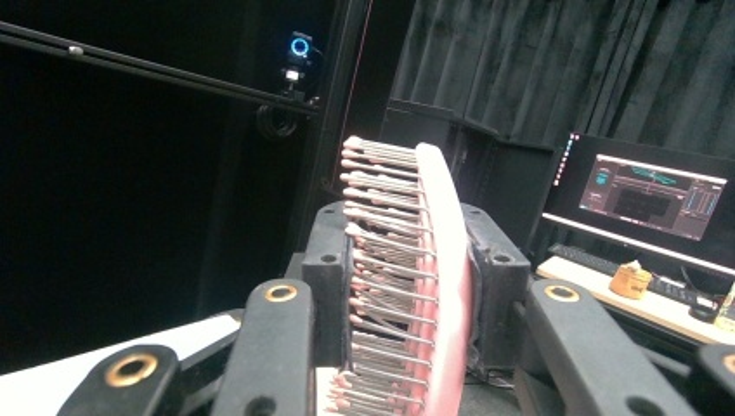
camera to point (120,302) longer than camera to the hairbrush seen at (434,267)?
Answer: Yep
How far away does point (148,65) sit from the point where this was shot? No need to be exact.
Answer: 38 inches
Is the separation between the lit monitor seen at (650,193) and the camera under 30 inches?
Answer: Nope
What's the camera depth reading for point (663,59)? No need to be exact.
Answer: 62 inches
